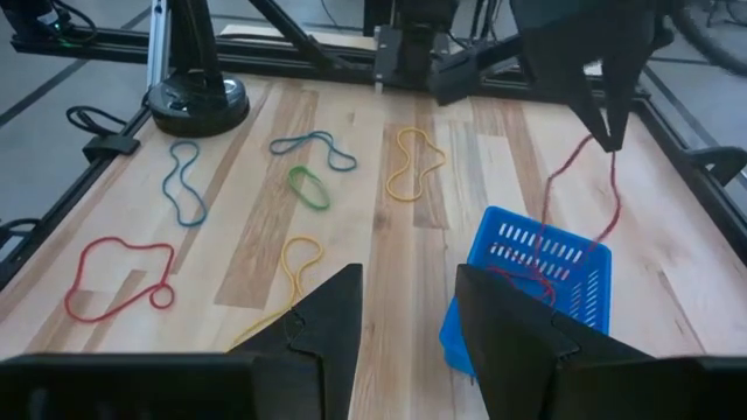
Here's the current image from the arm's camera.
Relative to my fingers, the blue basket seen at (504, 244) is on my right.
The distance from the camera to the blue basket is 37.2 cm.
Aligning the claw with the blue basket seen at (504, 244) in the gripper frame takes 11.6 cm to the right and 10.5 cm down.
